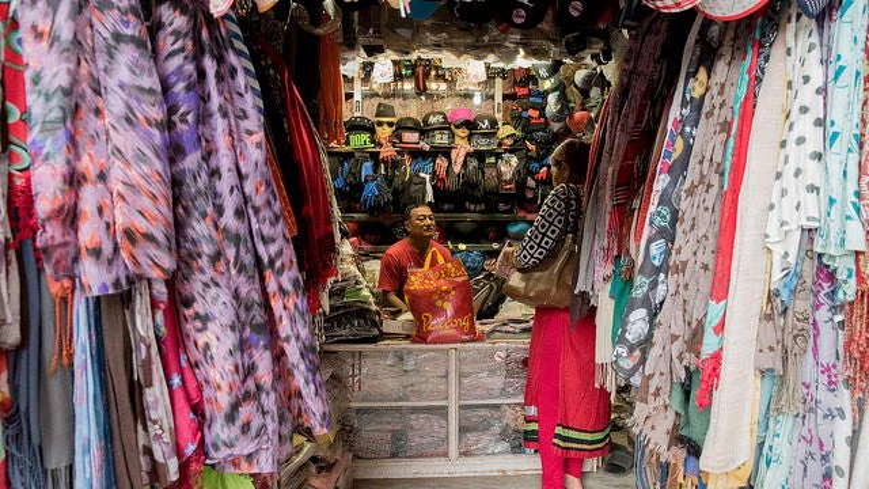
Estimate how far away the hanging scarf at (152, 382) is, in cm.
107.4
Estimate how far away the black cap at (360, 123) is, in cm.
517.2
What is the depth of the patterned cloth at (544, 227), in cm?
257.0
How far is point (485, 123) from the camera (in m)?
5.29
